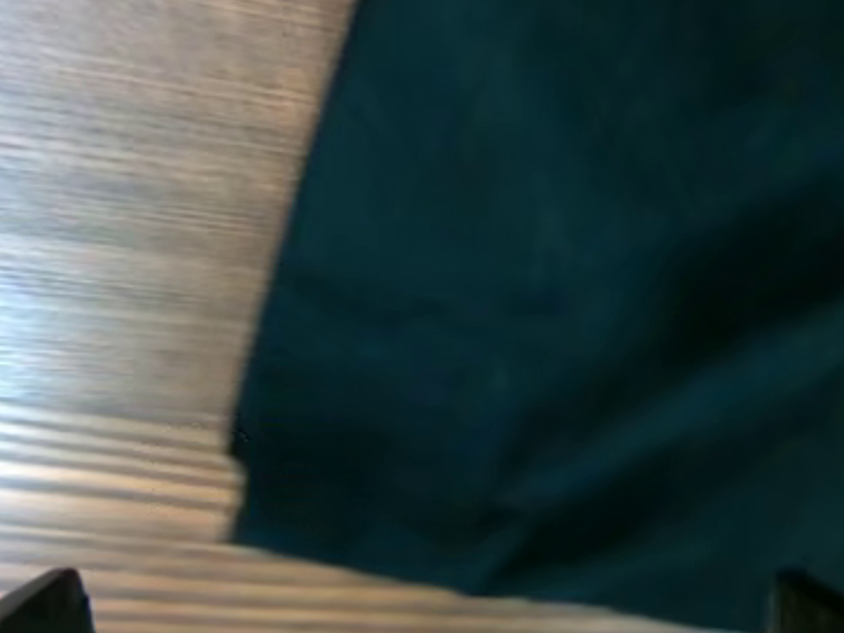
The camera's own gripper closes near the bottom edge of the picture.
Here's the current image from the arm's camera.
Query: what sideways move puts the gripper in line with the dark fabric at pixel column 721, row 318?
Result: Close to 2.6 inches right.
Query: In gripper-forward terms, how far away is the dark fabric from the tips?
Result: About 3.5 inches along the axis.
